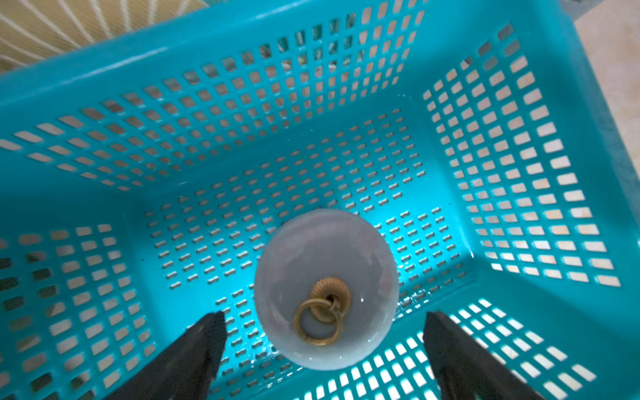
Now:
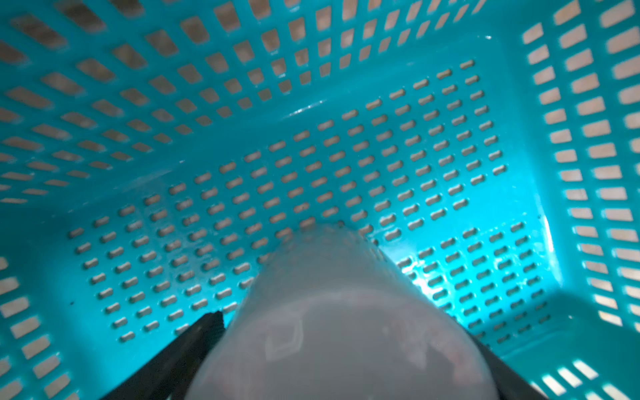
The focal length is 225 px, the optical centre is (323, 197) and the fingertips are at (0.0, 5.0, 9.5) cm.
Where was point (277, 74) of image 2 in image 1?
[281, 117]
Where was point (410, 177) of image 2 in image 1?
[364, 178]
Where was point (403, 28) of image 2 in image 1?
[351, 93]
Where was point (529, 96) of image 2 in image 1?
[431, 128]
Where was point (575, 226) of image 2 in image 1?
[468, 207]
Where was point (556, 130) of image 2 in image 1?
[447, 147]
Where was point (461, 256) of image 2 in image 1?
[400, 230]
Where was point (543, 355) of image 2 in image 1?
[460, 298]
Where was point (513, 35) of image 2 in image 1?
[418, 95]
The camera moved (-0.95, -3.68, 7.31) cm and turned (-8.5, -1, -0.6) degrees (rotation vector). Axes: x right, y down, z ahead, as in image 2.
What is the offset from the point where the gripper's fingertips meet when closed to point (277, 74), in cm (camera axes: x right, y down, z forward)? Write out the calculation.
Match in image 1: (281, 117)
Lens distortion: small
Corrected for the turn = (281, 117) rotated by (8.5, 1, 0.6) degrees = (283, 77)
Parallax in x = 283 - 277 = 6 px, too small to triangulate
Depth: about 10.6 cm
Right of the camera: about -2.2 cm
Down from the camera: about -5.4 cm
Offset = (right, down, depth) - fingertips = (-2.2, -5.4, 10.6) - (0.0, 5.0, 9.5) = (-2.2, -10.4, 1.1) cm
Would the fingertips close on that exact spot? no
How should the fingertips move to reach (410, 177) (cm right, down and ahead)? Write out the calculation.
Match in image 1: (364, 178)
Lens distortion: small
Corrected for the turn = (364, 178) rotated by (8.5, 1, 0.6) degrees = (369, 144)
Parallax in x = 369 - 410 = -41 px
Pixels from centre = 369 - 323 = 46 px
Depth = (focal length * move right - pixels from centre * move ahead) / parallax = (225 * (-0.95) - 46 * 7.31) / (-41) = (-213.75 - 336.26) / (-41) = -550.01 / (-41) = 13.4 cm
Right of the camera = (x - centre x) * depth / focal length = (410 - 323) * 13.4 / 225 = 5.2 cm
Down from the camera = (y - centre y) * depth / focal length = (177 - 197) * 13.4 / 225 = -1.2 cm
Offset = (right, down, depth) - fingertips = (5.2, -1.2, 13.4) - (0.0, 5.0, 9.5) = (5.2, -6.2, 3.9) cm
Would the fingertips close on that exact spot? no
